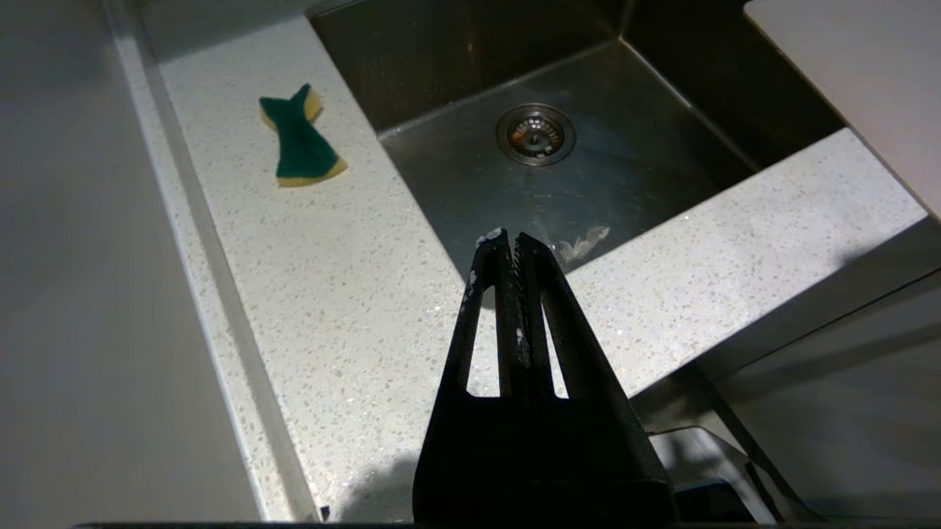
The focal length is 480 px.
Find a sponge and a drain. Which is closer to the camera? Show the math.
Sponge: pixel (309, 164), depth ≈ 39.8 cm
Drain: pixel (534, 129), depth ≈ 70.3 cm
Compare the depths: 39.8 < 70.3
Closer to the camera: sponge
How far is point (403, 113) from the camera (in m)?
0.704
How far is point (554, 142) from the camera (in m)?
0.692
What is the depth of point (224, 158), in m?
0.406
